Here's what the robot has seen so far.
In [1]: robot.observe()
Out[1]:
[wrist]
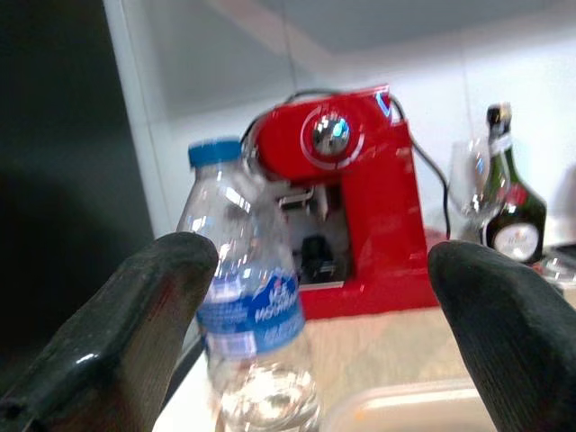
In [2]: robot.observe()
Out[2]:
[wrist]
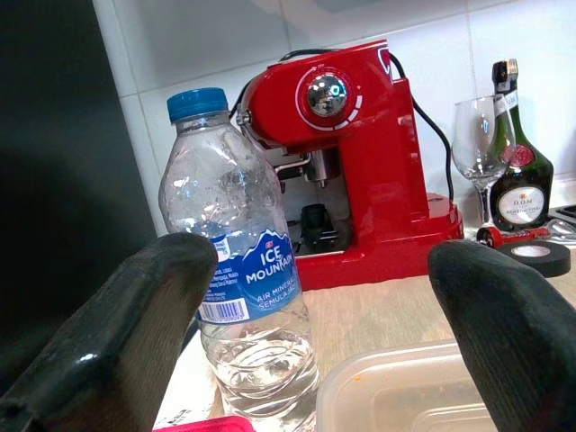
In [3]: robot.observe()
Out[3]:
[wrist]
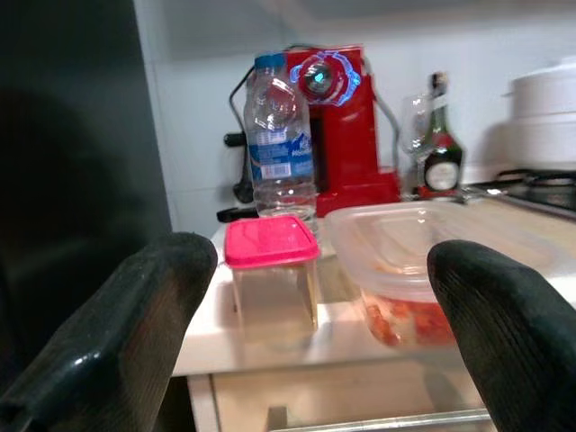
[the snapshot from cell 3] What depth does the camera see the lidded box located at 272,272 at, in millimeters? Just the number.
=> 232
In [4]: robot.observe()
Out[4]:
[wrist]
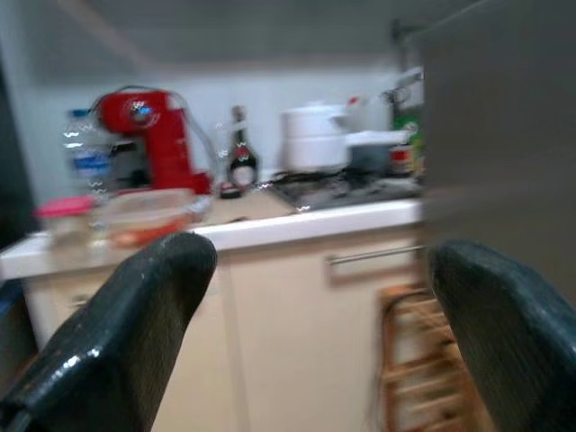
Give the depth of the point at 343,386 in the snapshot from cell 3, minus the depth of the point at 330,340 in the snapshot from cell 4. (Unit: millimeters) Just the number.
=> -461
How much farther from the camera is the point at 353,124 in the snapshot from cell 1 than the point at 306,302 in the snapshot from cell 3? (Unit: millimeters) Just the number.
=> 176
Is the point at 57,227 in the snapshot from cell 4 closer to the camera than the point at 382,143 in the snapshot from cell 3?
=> Yes.
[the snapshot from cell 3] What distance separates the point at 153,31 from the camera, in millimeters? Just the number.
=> 773
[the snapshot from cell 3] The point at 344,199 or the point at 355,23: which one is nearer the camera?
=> point at 344,199
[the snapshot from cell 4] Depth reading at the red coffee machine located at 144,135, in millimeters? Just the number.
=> 902
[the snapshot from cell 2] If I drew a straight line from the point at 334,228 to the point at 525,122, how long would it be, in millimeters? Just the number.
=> 354
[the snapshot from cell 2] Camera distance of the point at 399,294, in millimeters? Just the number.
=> 401
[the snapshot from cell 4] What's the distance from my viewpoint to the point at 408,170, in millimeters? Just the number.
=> 1028
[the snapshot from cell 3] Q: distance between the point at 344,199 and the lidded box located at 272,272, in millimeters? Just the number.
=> 407
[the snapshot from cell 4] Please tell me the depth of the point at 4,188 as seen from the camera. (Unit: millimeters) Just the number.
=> 853
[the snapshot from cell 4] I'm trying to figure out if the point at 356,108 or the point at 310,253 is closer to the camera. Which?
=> point at 310,253
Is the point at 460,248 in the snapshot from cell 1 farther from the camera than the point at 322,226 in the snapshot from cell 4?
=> No.
